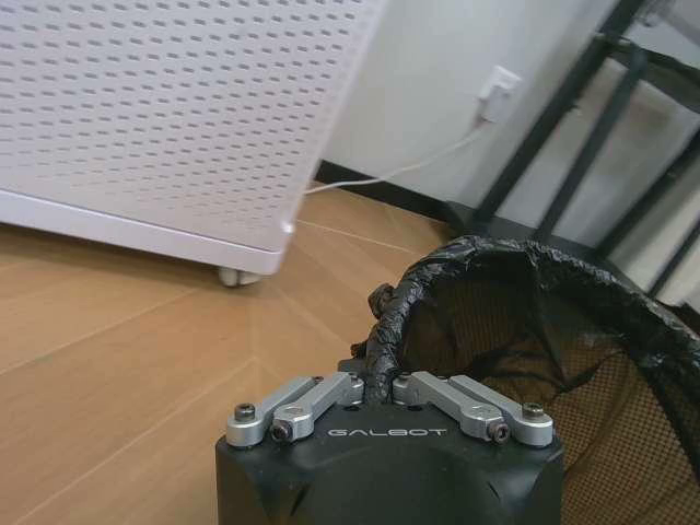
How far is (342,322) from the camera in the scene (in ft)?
2.42

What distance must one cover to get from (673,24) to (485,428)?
4.537 ft

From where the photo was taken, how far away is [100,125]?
1.517 ft

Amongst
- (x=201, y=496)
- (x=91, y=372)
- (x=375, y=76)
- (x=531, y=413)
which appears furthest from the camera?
(x=375, y=76)

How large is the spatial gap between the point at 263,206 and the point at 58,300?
10.97 inches

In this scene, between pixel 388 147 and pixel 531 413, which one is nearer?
pixel 531 413

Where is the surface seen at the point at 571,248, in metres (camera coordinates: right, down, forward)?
(0.695, -0.065, 1.359)

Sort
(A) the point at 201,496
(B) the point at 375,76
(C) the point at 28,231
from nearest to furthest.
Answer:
1. (A) the point at 201,496
2. (C) the point at 28,231
3. (B) the point at 375,76

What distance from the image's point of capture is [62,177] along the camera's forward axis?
489 millimetres

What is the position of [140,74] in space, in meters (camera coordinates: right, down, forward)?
(-0.217, -0.200, 0.439)

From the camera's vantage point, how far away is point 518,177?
1101 mm

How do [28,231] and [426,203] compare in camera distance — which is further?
[426,203]

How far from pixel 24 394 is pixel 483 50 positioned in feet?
3.57

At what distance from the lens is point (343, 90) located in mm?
502

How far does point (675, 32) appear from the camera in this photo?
1.09 metres

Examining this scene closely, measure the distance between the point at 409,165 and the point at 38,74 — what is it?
2.918ft

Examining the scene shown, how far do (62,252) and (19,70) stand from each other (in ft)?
0.85

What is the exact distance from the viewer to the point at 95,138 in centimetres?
47.0

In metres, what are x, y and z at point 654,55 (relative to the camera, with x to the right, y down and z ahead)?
(0.608, -0.431, 0.859)

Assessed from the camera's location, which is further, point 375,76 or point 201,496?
point 375,76

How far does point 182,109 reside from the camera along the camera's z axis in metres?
0.47

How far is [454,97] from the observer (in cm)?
107.8

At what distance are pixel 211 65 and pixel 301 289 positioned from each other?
40.5cm
